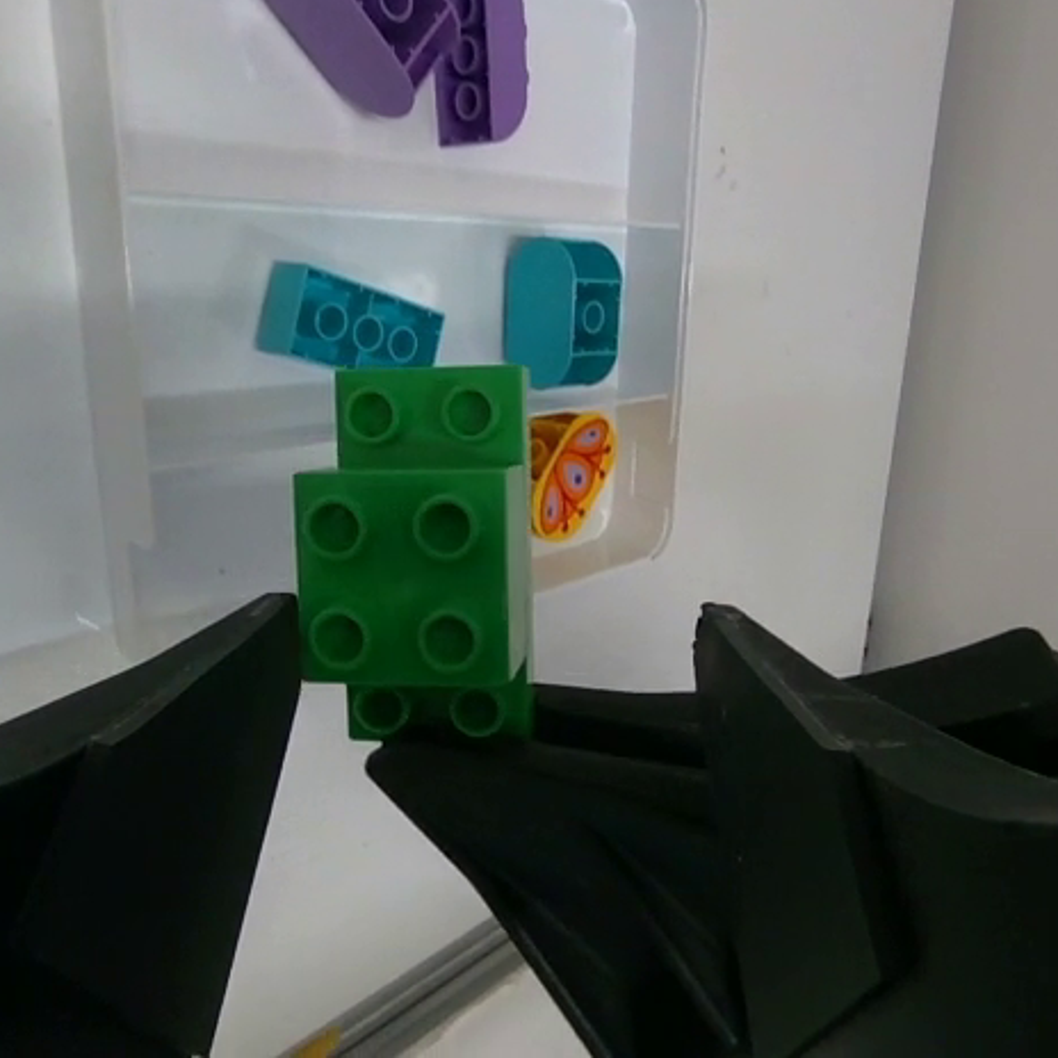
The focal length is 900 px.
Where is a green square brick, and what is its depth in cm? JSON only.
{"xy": [413, 555], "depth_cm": 13.0}
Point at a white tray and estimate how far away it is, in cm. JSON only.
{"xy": [220, 163], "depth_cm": 29.1}
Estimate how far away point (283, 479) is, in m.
0.334
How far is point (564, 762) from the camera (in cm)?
14.8
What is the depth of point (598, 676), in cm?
51.5
